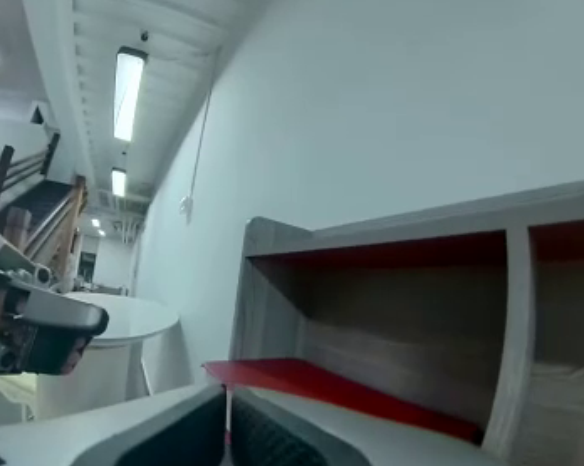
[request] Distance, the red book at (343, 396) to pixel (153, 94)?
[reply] Approx. 259.9 centimeters.
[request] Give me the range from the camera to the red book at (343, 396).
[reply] Approx. 25.3 centimeters.
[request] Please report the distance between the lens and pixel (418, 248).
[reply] Approx. 19.0 centimeters.
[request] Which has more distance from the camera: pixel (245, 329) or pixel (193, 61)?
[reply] Pixel (193, 61).
